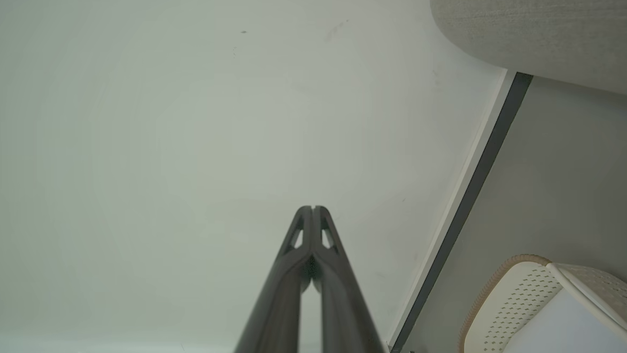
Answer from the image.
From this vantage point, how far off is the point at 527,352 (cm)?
Approximately 42.1 cm
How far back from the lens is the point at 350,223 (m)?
Approximately 0.697 m
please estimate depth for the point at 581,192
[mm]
Approximately 428 mm
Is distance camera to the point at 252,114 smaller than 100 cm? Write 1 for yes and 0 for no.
1
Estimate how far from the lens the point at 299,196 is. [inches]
Approximately 25.6 in
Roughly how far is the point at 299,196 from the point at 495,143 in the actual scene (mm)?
Approximately 479 mm
